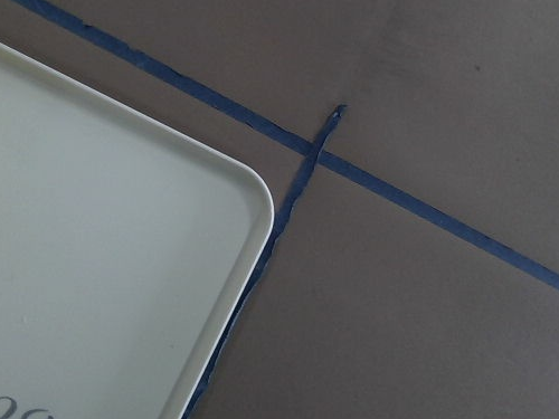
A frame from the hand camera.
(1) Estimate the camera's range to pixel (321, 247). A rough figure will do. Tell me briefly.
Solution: Approximately 345 millimetres.
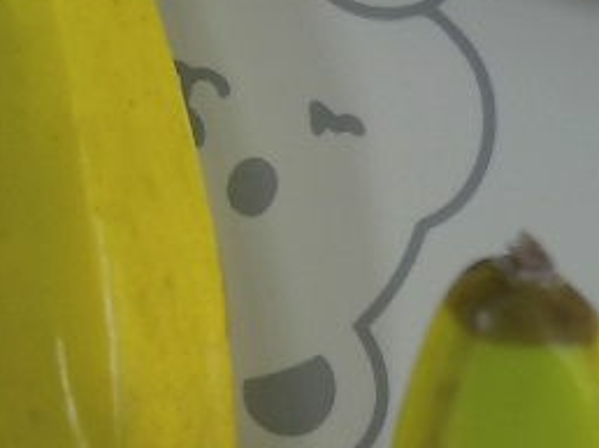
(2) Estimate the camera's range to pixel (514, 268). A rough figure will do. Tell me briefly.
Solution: Approximately 176 millimetres.
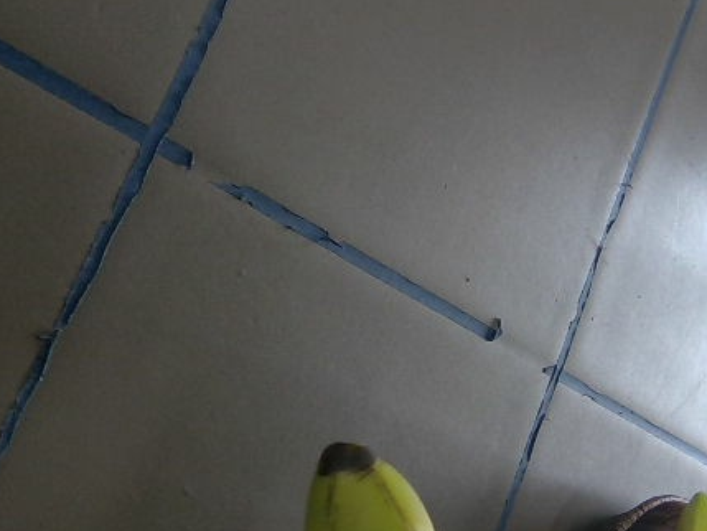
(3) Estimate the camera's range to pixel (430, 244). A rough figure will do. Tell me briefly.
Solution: Approximately 526 millimetres.
